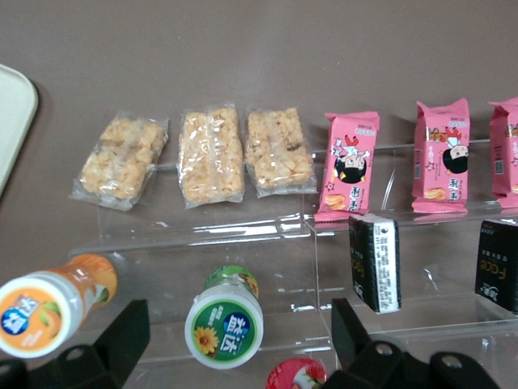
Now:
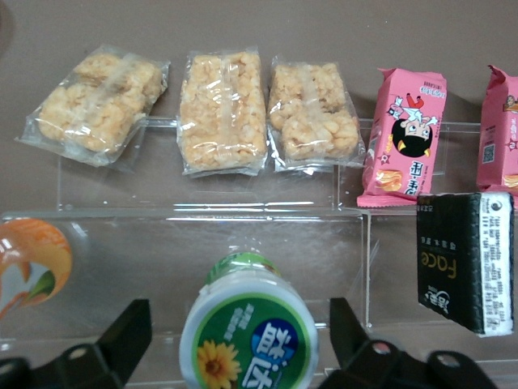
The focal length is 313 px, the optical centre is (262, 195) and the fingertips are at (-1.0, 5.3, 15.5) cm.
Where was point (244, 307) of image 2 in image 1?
[217, 307]
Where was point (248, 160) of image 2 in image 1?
[231, 195]
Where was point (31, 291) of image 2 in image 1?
[97, 301]
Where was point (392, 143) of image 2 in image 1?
[335, 174]
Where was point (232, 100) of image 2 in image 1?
[216, 148]
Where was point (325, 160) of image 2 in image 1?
[288, 190]
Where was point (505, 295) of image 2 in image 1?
[392, 287]
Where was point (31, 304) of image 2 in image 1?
[97, 308]
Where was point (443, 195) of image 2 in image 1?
[358, 220]
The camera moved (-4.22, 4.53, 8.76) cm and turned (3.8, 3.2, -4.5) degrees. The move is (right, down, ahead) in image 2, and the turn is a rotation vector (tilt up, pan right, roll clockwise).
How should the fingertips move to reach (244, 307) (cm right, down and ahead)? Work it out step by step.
Match in image 1: (217, 307)
Lens distortion: small
With the camera's turn undone = (217, 307) rotated by (-3.8, -3.2, 4.5) degrees = (188, 328)
Shift in x = 188 − 244 = -56 px
Pixels from centre = 188 − 262 = -74 px
Depth = (focal length × move right − pixels from centre × move ahead) / shift = (313 × (-4.22) − (-74) × 8.76) / (-56) = (-1320.86 − (-648.24)) / (-56) = -672.62 / (-56) = 12.0 cm
Right of the camera = (x − centre x) × depth / focal length = (244 − 262) × 12.0 / 313 = -0.7 cm
Down from the camera = (y − centre y) × depth / focal length = (307 − 195) × 12.0 / 313 = 4.3 cm
Offset = (right, down, depth) − fingertips = (-0.7, 4.3, 12.0) − (-1.0, 5.3, 15.5) = (0.3, -1.0, -3.5) cm
Is that point where the fingertips would close? maybe
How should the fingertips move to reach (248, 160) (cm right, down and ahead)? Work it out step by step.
Match in image 1: (231, 195)
Lens distortion: small
With the camera's turn undone = (231, 195) rotated by (-3.8, -3.2, 4.5) degrees = (212, 213)
Shift in y = 213 − 160 = 53 px
Pixels from centre = 213 − 195 = 18 px
Depth = (focal length × move down − pixels from centre × move ahead) / shift = (313 × 4.53 − 18 × 8.76) / 53 = (1417.89 − 157.68) / 53 = 1260.21 / 53 = 23.8 cm
Right of the camera = (x − centre x) × depth / focal length = (248 − 262) × 23.8 / 313 = -1.1 cm
Down from the camera = (y − centre y) × depth / focal length = (160 − 195) × 23.8 / 313 = -2.7 cm
Offset = (right, down, depth) − fingertips = (-1.1, -2.7, 23.8) − (-1.0, 5.3, 15.5) = (-0.1, -8.0, 8.3) cm
Is that point where the fingertips would close? no
